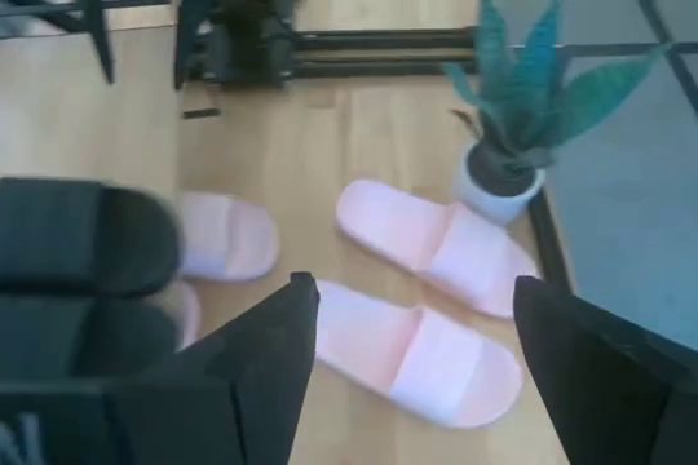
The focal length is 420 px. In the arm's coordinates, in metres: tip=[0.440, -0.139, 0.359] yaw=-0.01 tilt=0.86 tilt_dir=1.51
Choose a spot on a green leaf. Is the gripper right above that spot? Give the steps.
Green leaf: at (604, 85)
Where the gripper would land: (359, 416)
Error right in the image: about 0.210 m
Error up in the image: about 0.256 m
Image right, in the arm's axes = (cos(yaw), sin(yaw)) = (cos(-0.01), sin(-0.01)) = (1.000, -0.010)
Image up, in the arm's axes = (-sin(yaw), cos(yaw)) = (0.010, 1.000)
Move = error right * image right + error up * image up = 0.210 * (1.000, -0.010) + 0.256 * (0.010, 1.000) = (0.213, 0.254) m
Target = tip + move = (0.440, -0.139) + (0.213, 0.254) = (0.653, 0.115) m
Distance to move = sqrt(0.213^2 + 0.254^2) = 0.331 m
Lined up (within 0.02 m)? 0.331 >= 0.02, so no
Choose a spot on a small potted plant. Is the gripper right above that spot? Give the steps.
Small potted plant: at (538, 114)
Where the gripper would land: (359, 416)
Error right in the image: about 0.163 m
Error up in the image: about 0.252 m
Image right, in the arm's axes = (cos(yaw), sin(yaw)) = (cos(-0.01), sin(-0.01)) = (1.000, -0.010)
Image up, in the arm's axes = (-sin(yaw), cos(yaw)) = (0.010, 1.000)
Move = error right * image right + error up * image up = 0.163 * (1.000, -0.010) + 0.252 * (0.010, 1.000) = (0.166, 0.250) m
Target = tip + move = (0.440, -0.139) + (0.166, 0.250) = (0.606, 0.111) m
Distance to move = sqrt(0.166^2 + 0.250^2) = 0.300 m
Lined up (within 0.02 m)? 0.300 >= 0.02, so no
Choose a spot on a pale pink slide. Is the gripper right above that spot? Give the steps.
Pale pink slide: at (230, 230)
Where the gripper would land: (359, 416)
Error right in the image: about -0.145 m
Error up in the image: about 0.183 m
Image right, in the arm's axes = (cos(yaw), sin(yaw)) = (cos(-0.01), sin(-0.01)) = (1.000, -0.010)
Image up, in the arm's axes = (-sin(yaw), cos(yaw)) = (0.010, 1.000)
Move = error right * image right + error up * image up = -0.145 * (1.000, -0.010) + 0.183 * (0.010, 1.000) = (-0.143, 0.184) m
Target = tip + move = (0.440, -0.139) + (-0.143, 0.184) = (0.297, 0.045) m
Distance to move = sqrt((-0.143)^2 + 0.184^2) = 0.233 m
Lined up (within 0.02 m)? 0.233 >= 0.02, so no
